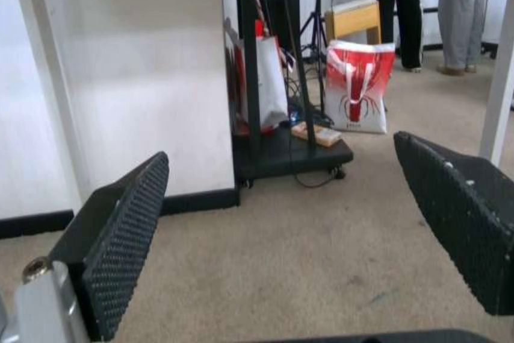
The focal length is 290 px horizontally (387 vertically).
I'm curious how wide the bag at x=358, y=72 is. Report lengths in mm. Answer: 260 millimeters wide.
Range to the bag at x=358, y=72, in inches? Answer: Roughly 51 inches from the viewpoint.
